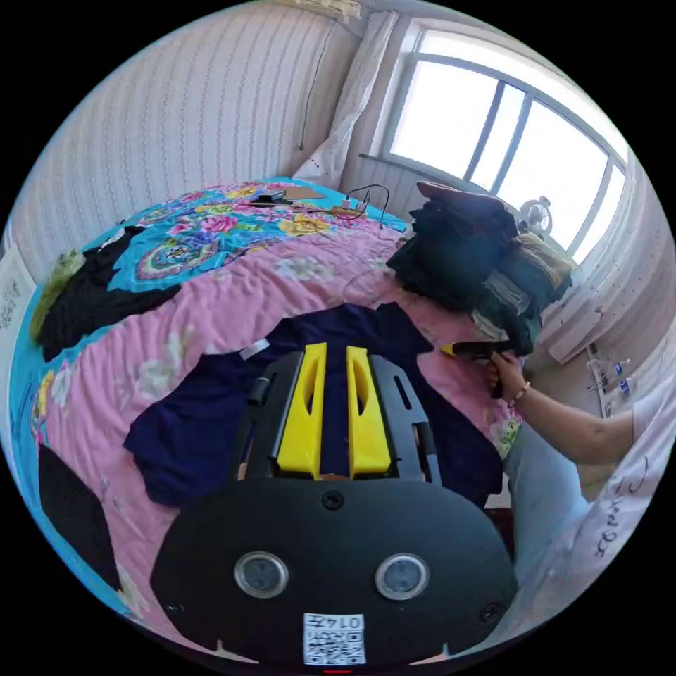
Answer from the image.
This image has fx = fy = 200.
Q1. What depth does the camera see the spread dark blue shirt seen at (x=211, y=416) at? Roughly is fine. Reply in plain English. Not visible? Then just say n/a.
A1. 245 millimeters from the camera.

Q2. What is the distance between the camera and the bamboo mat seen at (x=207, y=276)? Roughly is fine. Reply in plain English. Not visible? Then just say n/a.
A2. n/a

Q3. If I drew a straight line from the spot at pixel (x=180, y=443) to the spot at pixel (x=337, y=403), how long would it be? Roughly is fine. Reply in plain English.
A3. Somewhere around 250 millimeters.

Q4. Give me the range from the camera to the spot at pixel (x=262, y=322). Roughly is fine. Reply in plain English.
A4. Roughly 367 millimeters.

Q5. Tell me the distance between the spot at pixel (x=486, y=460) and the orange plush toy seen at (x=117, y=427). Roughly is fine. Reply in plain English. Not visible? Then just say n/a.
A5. n/a

